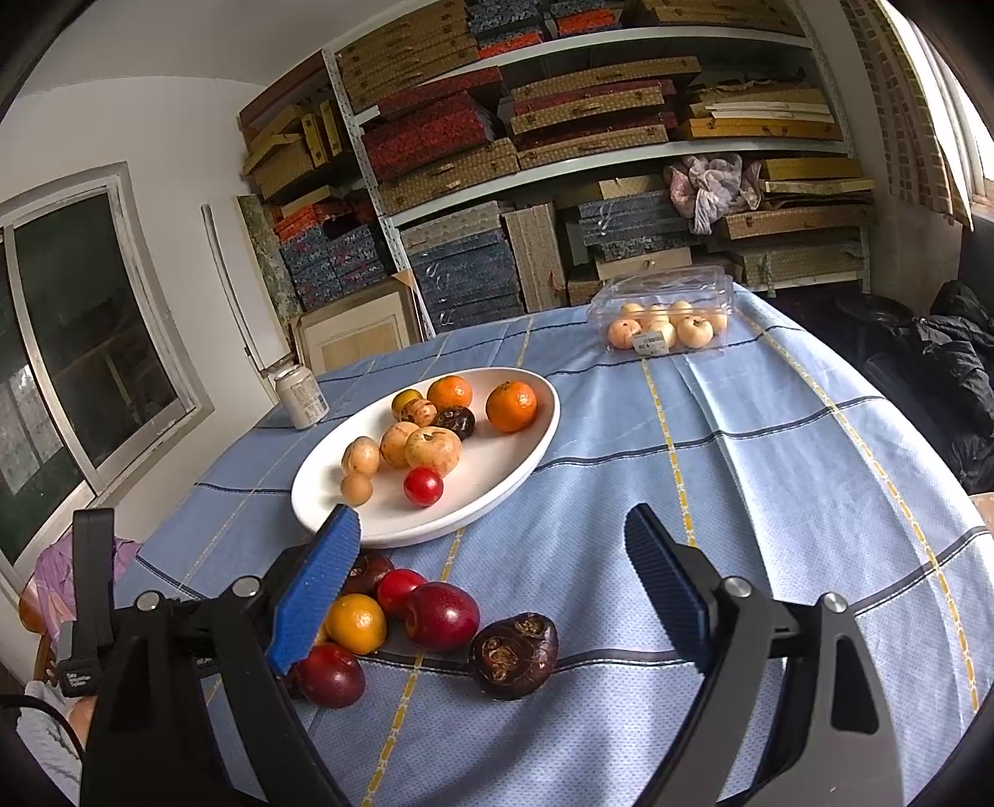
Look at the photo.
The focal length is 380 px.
Teleop here, how wide is the red tomato at column 422, row 486 so I can set the jaws?
a) 7.1cm
b) 3.0cm
c) 4.6cm
b
Tell me: the dark fruit at column 512, row 657 or the red tomato at column 422, row 486, which is nearer the camera?
a) the dark fruit
b) the red tomato
a
